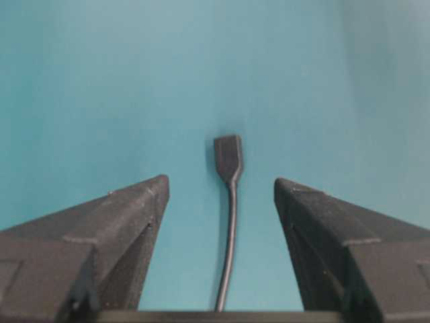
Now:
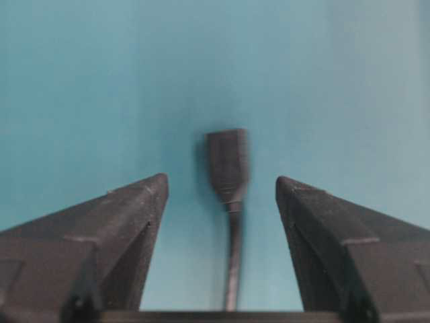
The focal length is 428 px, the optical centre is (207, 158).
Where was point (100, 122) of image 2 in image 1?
[146, 126]
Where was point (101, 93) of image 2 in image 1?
[148, 108]
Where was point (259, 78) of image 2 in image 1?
[253, 98]
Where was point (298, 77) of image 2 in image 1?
[279, 97]
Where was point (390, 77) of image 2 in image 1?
[339, 98]
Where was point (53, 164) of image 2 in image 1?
[112, 154]
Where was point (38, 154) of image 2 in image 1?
[103, 147]
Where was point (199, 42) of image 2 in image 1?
[214, 76]
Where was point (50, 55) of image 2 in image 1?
[115, 84]
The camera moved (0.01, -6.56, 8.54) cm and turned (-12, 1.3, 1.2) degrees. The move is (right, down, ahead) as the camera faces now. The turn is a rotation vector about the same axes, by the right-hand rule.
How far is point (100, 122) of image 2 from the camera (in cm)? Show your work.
Same point in image 1: (146, 126)
Lens distortion: small
With the camera's turn undone = (146, 126) rotated by (12, -1.3, -1.2) degrees = (132, 34)
Parallax in y = 34 − 122 = -88 px
Pixels from centre = 34 − 158 = -124 px
Depth = (focal length × move down − pixels from centre × move ahead) ÷ parallax = (428 × (-6.56) − (-124) × 8.54) ÷ (-88) = (-2807.68 − (-1058.96)) ÷ (-88) = -1748.72 ÷ (-88) = 19.9 cm
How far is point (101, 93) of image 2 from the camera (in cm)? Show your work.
Same point in image 1: (148, 108)
Lens distortion: small
With the camera's turn undone = (148, 108) rotated by (12, -1.3, -1.2) degrees = (133, 15)
Parallax in y = 15 − 93 = -78 px
Pixels from centre = 15 − 158 = -143 px
Depth = (focal length × move down − pixels from centre × move ahead) ÷ parallax = (428 × (-6.56) − (-143) × 8.54) ÷ (-78) = (-2807.68 − (-1221.22)) ÷ (-78) = -1586.46 ÷ (-78) = 20.3 cm
